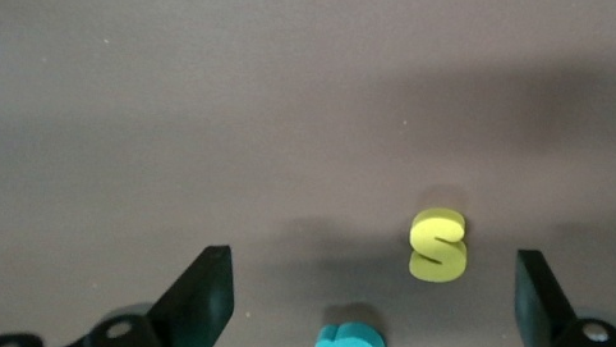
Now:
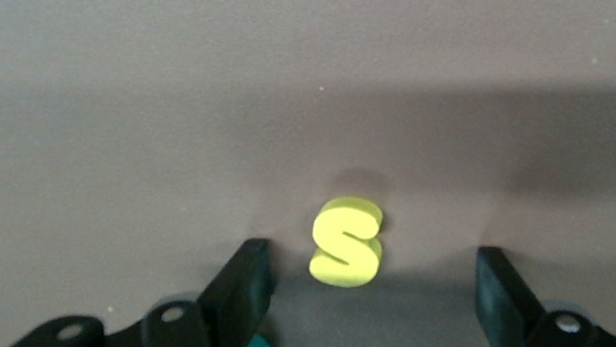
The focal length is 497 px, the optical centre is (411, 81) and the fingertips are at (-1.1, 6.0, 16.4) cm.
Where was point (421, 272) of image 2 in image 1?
[500, 265]
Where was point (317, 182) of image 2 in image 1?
[407, 197]
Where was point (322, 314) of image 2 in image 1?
[421, 305]
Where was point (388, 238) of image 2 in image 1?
[471, 239]
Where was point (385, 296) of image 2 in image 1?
[473, 287]
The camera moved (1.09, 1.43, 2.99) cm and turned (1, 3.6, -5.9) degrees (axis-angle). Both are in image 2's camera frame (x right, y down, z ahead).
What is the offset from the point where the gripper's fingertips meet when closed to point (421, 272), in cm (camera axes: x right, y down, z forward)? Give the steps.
In image 1: (500, 265)
Lens distortion: small
With the camera's turn undone = (500, 265) rotated by (-1, -3.6, 5.9) degrees = (449, 280)
Parallax in x = 449 − 421 = 28 px
Pixels from centre = 449 − 411 = 38 px
Depth = (focal length × move right − pixels from centre × move ahead) ÷ parallax = (497 × 1.09 − 38 × 2.99) ÷ 28 = (541.73 − 113.62) ÷ 28 = 428.11 ÷ 28 = 15.3 cm
Right of the camera = (x − centre x) × depth ÷ focal length = (421 − 411) × 15.3 ÷ 497 = 0.3 cm
Down from the camera = (y − centre y) × depth ÷ focal length = (272 − 81) × 15.3 ÷ 497 = 5.9 cm
From the fingertips = (right, down, depth) − fingertips = (0.3, 5.9, 15.3) − (-1.1, 6.0, 16.4) = (1.4, -0.1, -1.1) cm
Between the fingers? yes
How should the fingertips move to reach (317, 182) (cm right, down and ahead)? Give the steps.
In image 1: (407, 197)
Lens distortion: small
With the camera's turn undone = (407, 197) rotated by (-1, -3.6, 5.9) degrees = (363, 204)
Parallax in x = 363 − 317 = 46 px
Pixels from centre = 363 − 411 = -48 px
Depth = (focal length × move right − pixels from centre × move ahead) ÷ parallax = (497 × 1.09 − (-48) × 2.99) ÷ 46 = (541.73 − (-143.52)) ÷ 46 = 685.25 ÷ 46 = 14.9 cm
Right of the camera = (x − centre x) × depth ÷ focal length = (317 − 411) × 14.9 ÷ 497 = -2.8 cm
Down from the camera = (y − centre y) × depth ÷ focal length = (182 − 81) × 14.9 ÷ 497 = 3.0 cm
From the fingertips = (right, down, depth) − fingertips = (-2.8, 3.0, 14.9) − (-1.1, 6.0, 16.4) = (-1.7, -3.0, -1.5) cm
Between the fingers? no
